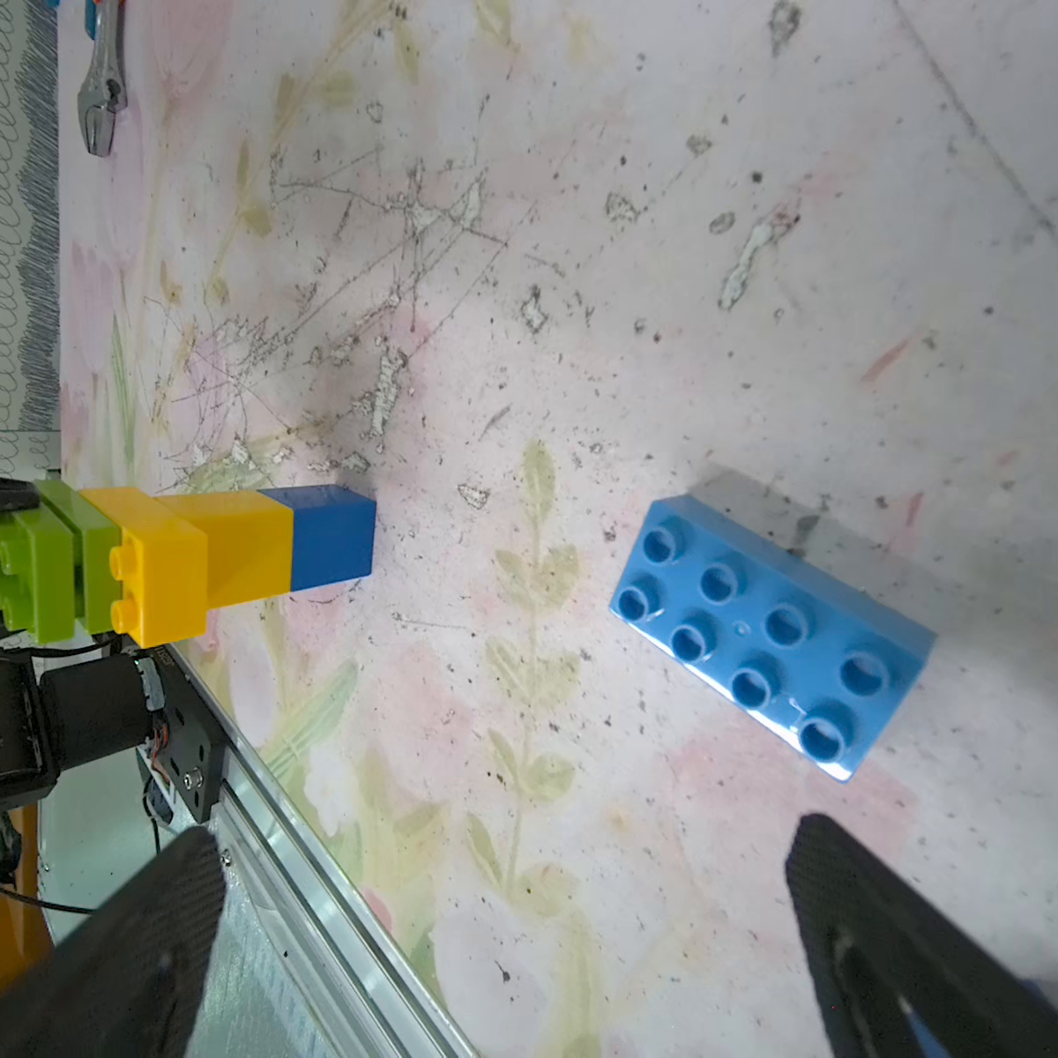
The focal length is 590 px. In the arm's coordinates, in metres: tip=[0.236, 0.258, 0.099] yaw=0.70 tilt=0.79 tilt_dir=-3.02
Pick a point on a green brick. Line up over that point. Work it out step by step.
Green brick: pixel (97, 534)
Spot straight below the gripper: (710, 700)
Gap right in the picture ≈ -0.145 m
Gap up in the picture ≈ 0.040 m
Picture right, in the arm's axes = (cos(yaw), sin(yaw)) = (cos(0.70), sin(0.70)) = (0.765, 0.644)
Picture up, in the arm's axes = (-sin(yaw), cos(yaw)) = (-0.644, 0.765)
Move = gap right × picture right + gap up × picture up = -0.145 × (0.765, 0.644) + 0.040 × (-0.644, 0.765) = (-0.137, -0.063) m
Target = tip + move = (0.236, 0.258) + (-0.137, -0.063) = (0.099, 0.195) m
Length of the move = √((-0.137)² + (-0.063)²) = 0.151 m
Lined up before the move (within 0.02 m)? 0.151 ≥ 0.02, so no
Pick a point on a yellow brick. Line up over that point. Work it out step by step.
Yellow brick: pixel (156, 563)
Spot straight below the gripper: (710, 700)
Gap right in the picture ≈ -0.133 m
Gap up in the picture ≈ 0.032 m
Picture right, in the arm's axes = (cos(yaw), sin(yaw)) = (cos(0.70), sin(0.70)) = (0.765, 0.644)
Picture up, in the arm's axes = (-sin(yaw), cos(yaw)) = (-0.644, 0.765)
Move = gap right × picture right + gap up × picture up = -0.133 × (0.765, 0.644) + 0.032 × (-0.644, 0.765) = (-0.122, -0.061) m
Target = tip + move = (0.236, 0.258) + (-0.122, -0.061) = (0.114, 0.197) m
Length of the move = √((-0.122)² + (-0.061)²) = 0.136 m
Lined up before the move (within 0.02 m)? 0.136 ≥ 0.02, so no
